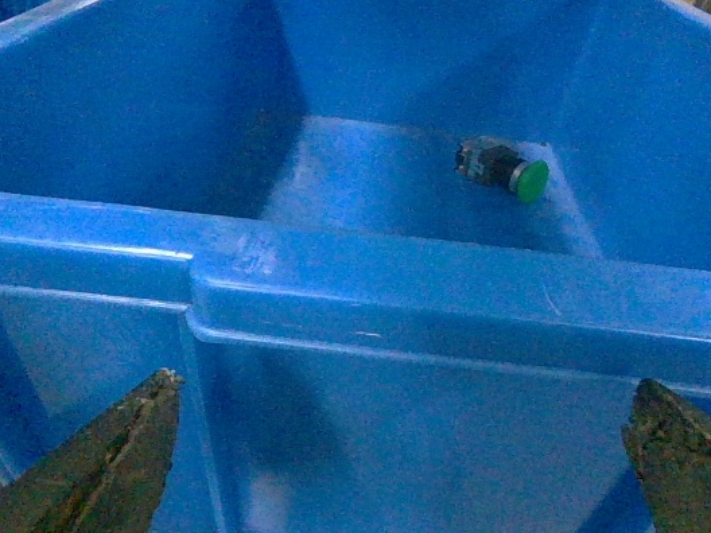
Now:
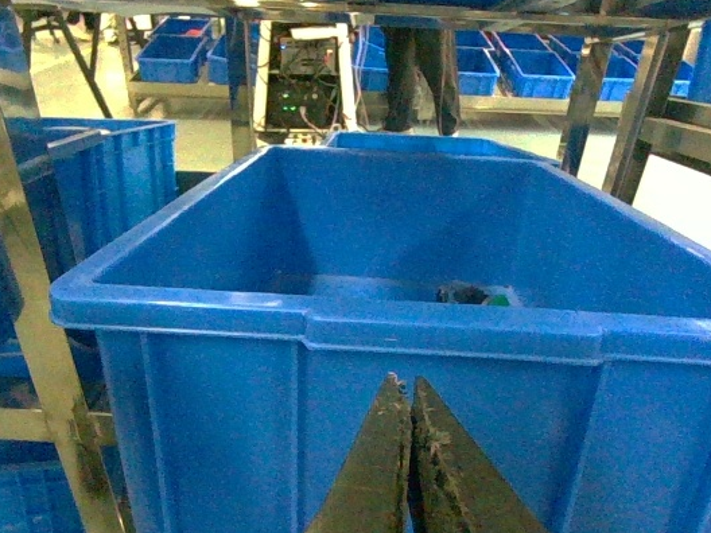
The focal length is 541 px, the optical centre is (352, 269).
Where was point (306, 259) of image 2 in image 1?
[295, 92]
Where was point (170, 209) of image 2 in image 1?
[42, 13]
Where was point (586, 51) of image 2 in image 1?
out of view
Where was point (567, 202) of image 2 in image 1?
[657, 32]
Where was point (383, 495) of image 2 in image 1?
on the gripper
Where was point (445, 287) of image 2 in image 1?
[468, 144]
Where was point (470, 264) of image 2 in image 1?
[503, 111]
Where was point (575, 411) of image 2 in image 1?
hidden
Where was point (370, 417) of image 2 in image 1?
on the gripper
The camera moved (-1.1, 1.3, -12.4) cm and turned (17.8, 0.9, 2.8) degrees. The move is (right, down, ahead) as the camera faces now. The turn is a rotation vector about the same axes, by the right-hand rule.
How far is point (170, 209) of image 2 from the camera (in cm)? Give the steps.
Same point in image 1: (42, 13)
Lens distortion: small
Corrected for the turn = (42, 13) rotated by (-17.8, -0.9, -2.8) degrees = (50, 210)
Shift in x = 50 - 170 = -120 px
Pixels from centre = 50 - 352 = -302 px
Depth = (focal length * move right - pixels from centre * move ahead) / shift = (541 * (-1.1) - (-302) * (-12.4)) / (-120) = (-595.1 - 3744.8) / (-120) = -4339.9 / (-120) = 36.2 cm
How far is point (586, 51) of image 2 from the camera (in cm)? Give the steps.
Same point in image 1: out of view, so can't triangulate
Estimated depth ≈ 96.4 cm
